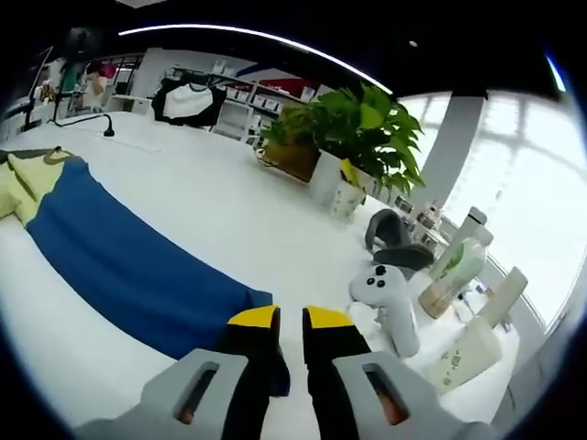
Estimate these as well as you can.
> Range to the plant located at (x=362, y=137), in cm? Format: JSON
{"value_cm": 40.2}
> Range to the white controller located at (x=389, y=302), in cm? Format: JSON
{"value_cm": 17.9}
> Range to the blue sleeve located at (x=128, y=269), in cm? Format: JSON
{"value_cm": 11.6}
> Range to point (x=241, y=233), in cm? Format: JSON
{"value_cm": 24.2}
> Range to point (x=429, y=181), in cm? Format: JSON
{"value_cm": 188.5}
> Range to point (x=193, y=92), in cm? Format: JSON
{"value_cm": 84.8}
